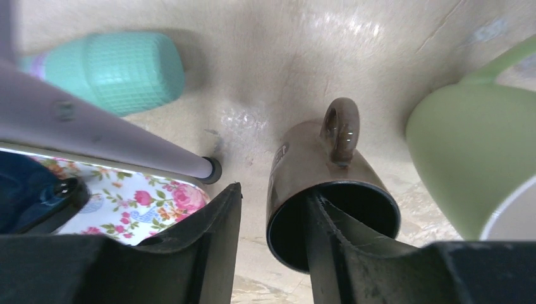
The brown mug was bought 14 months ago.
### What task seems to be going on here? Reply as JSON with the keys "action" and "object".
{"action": "grasping", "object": "brown mug"}

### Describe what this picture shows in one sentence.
Dark gripper fingers reach toward a brown mug on a pale, worn surface, with a light green mug, a teal rounded object, a pale purple pole and a floral-patterned item around it.

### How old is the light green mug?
I can't tell its age from the photo.

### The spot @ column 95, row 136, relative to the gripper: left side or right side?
left

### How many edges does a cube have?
Twelve edges

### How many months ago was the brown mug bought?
It was bought 14 months ago.

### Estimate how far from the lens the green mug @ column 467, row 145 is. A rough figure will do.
13 cm

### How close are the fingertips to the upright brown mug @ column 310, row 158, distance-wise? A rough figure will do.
4 cm

